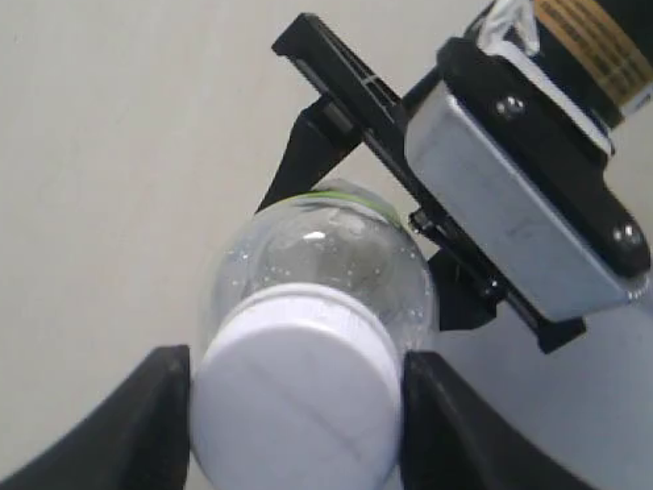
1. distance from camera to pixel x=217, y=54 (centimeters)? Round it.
38
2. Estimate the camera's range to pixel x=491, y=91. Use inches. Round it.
6
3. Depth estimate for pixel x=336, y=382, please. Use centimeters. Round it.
10
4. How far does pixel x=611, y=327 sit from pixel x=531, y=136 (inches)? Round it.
8
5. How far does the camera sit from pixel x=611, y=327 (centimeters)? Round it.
32
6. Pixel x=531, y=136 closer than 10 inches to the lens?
yes
